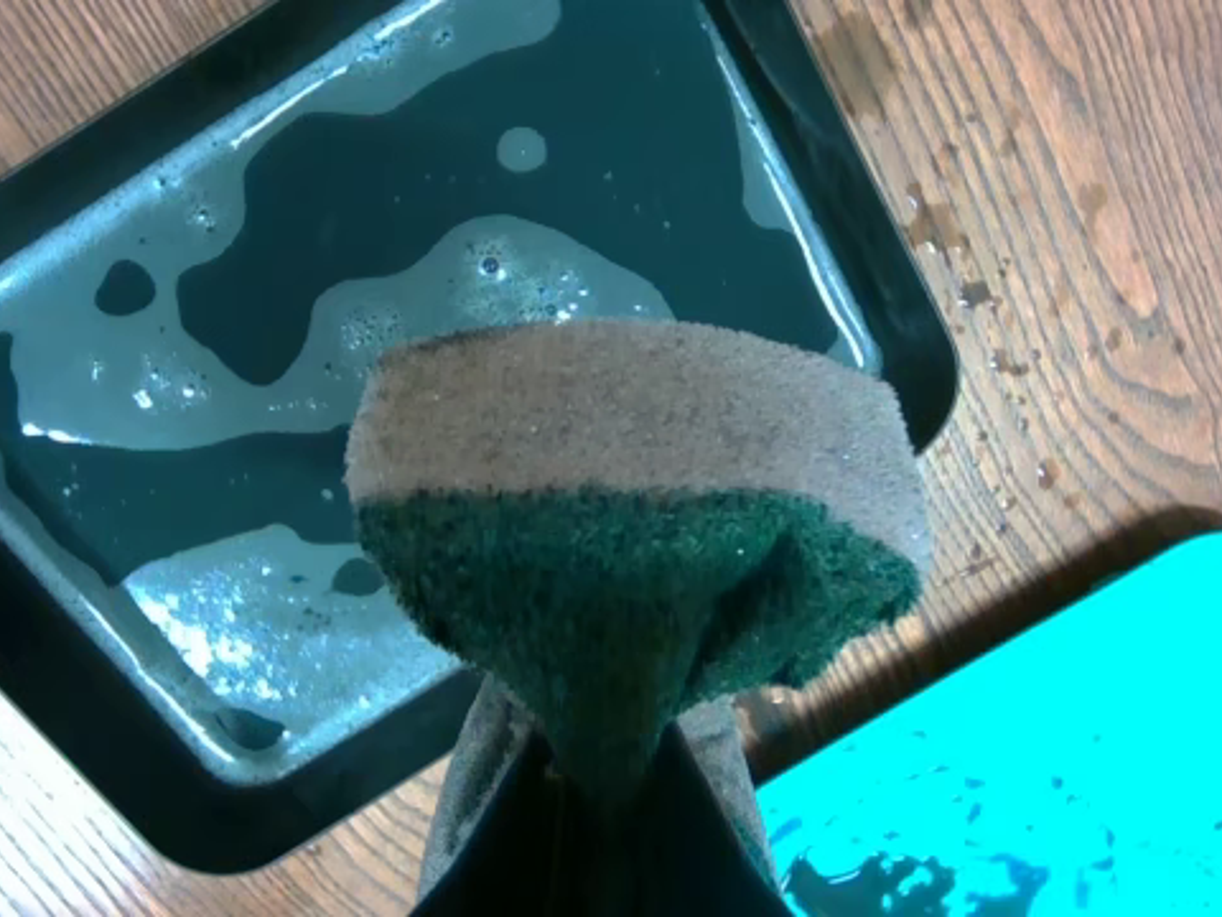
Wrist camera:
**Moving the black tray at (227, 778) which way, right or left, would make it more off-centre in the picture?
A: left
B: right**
A

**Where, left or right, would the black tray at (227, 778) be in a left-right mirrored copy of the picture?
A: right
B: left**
A

